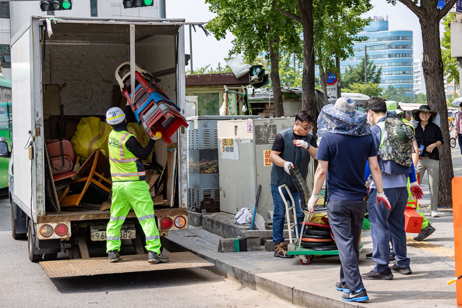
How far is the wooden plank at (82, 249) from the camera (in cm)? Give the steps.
Opposite edges: (80, 237), (85, 258)
True span ≈ 27.6 cm
Span in the image = √((85 - 80)² + (258 - 237)²) = 22 px
Focal length ≈ 500 px
Depth = focal length · true span / span in the image = 500 · 27.6 / 22 = 627.3 cm
